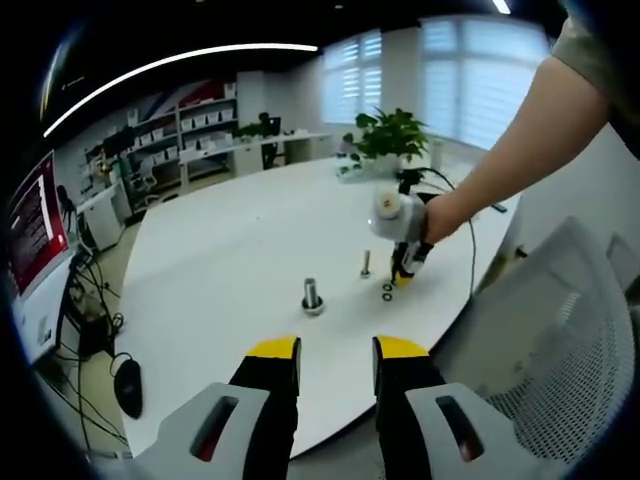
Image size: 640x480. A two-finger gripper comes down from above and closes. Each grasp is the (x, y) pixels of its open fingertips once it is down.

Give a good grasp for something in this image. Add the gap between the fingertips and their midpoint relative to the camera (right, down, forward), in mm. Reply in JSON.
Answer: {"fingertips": [[295, 288], [327, 303]], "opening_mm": 65, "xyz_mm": [-37, 84, 337]}

